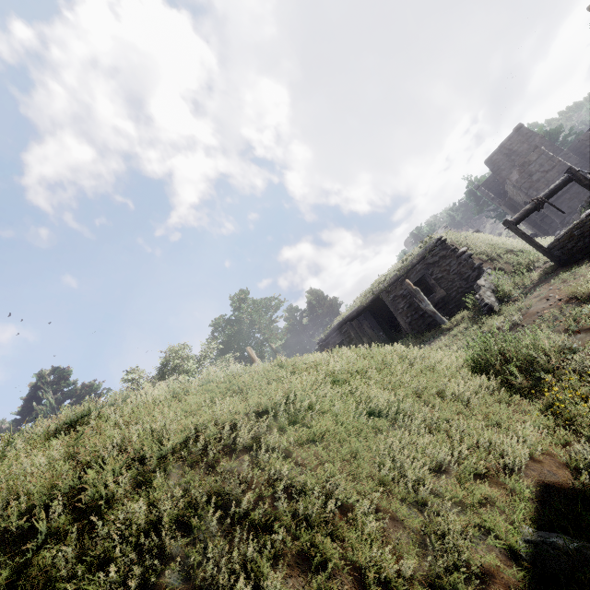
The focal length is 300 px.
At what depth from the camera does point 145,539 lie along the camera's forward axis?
1764mm

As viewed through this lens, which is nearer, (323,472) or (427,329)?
(323,472)

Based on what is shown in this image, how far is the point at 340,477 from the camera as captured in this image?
2.48 m

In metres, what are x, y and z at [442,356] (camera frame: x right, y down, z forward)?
(2.76, 1.15, 5.54)

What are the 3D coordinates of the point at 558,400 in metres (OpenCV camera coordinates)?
(3.16, 1.27, 3.54)

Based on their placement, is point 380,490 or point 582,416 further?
point 582,416

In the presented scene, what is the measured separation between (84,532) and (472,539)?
8.65 feet

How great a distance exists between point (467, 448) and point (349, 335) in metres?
12.4

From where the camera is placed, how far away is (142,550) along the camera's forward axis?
1.83m

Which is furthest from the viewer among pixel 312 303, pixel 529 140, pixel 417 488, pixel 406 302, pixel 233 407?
pixel 312 303

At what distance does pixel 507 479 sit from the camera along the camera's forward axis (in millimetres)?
2588

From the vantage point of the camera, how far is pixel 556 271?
25.9 feet

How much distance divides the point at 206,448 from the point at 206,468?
197mm

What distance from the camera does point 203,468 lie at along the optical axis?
2227 mm

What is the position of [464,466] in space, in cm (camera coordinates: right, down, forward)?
(154, 155, 268)

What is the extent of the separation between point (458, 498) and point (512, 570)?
1.72 ft

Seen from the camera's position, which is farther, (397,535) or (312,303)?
(312,303)

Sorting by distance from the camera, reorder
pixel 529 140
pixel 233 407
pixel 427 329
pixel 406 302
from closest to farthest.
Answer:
pixel 233 407 < pixel 427 329 < pixel 406 302 < pixel 529 140

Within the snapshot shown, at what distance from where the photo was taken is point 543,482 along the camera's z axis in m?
2.55

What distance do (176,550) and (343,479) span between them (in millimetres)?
1291

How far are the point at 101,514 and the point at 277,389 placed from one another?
1.82 meters

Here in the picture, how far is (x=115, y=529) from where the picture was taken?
1834 millimetres

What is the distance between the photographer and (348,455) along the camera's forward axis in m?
2.70
